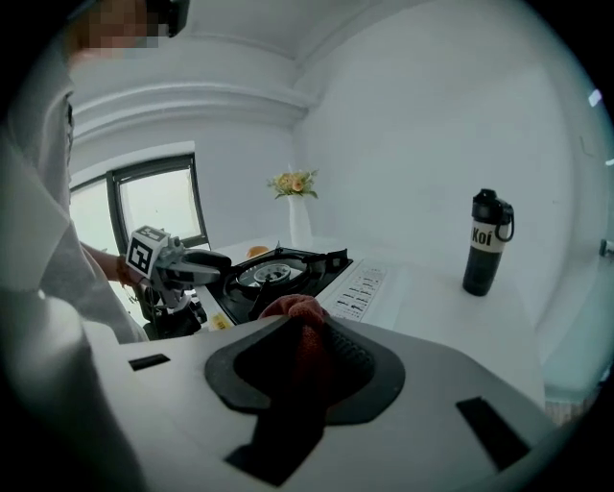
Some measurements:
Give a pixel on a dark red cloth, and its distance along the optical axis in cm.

column 308, row 348, 8.4 centimeters

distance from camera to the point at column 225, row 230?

Around 127.7 centimeters

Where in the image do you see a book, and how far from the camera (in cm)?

I can't spot any book.

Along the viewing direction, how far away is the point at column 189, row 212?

Around 128.7 centimeters

